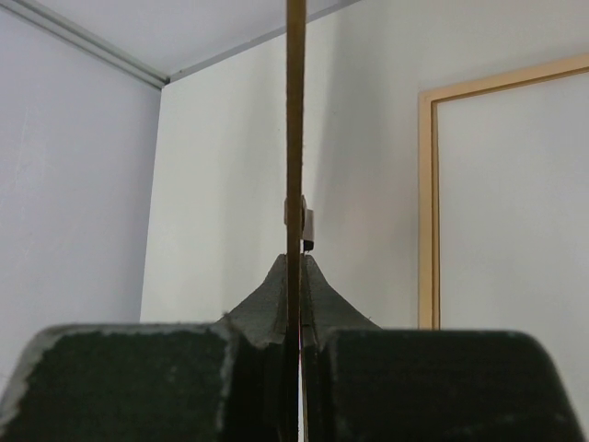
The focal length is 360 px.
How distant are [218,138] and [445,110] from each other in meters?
0.400

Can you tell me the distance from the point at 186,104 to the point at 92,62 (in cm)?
18.6

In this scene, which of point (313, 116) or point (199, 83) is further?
point (199, 83)

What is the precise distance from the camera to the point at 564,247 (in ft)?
1.189

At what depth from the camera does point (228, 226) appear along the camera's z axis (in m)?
0.618

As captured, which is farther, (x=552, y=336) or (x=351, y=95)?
(x=351, y=95)

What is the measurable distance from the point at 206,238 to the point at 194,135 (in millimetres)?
214

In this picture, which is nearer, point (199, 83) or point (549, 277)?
point (549, 277)

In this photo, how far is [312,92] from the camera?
1.862 feet

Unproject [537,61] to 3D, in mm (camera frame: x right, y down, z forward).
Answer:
(270, -184, 403)

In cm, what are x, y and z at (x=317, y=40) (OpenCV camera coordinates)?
(3.0, -29.6, 57.9)

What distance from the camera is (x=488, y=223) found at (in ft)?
1.325

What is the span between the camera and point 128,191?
74.9 centimetres

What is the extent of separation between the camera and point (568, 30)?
0.392m

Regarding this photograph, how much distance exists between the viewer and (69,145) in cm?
65.5

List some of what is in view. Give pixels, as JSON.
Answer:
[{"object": "small metal clip", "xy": [308, 226]}]

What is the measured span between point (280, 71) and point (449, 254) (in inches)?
16.14

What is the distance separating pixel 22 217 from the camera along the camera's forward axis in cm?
59.6
